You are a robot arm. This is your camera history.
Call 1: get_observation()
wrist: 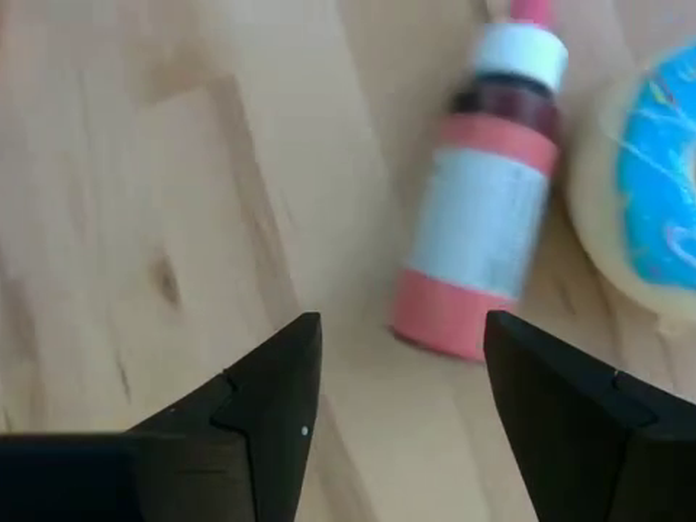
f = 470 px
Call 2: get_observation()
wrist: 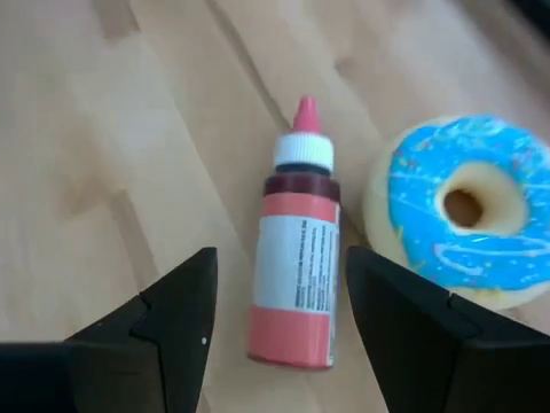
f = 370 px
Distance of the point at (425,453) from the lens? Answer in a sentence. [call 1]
Measured from the camera, the point at (425,453) is 6.4 inches away.
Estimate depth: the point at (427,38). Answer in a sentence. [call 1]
The point at (427,38) is at a depth of 6.3 inches.
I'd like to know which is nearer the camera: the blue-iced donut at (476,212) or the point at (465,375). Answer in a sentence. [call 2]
Between the blue-iced donut at (476,212) and the point at (465,375), the one closer to the camera is the point at (465,375).
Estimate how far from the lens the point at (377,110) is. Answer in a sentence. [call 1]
The distance between the lens and the point at (377,110) is 6.5 inches.
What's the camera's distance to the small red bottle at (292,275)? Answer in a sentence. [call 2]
The camera sees the small red bottle at (292,275) at a depth of 5.7 inches.
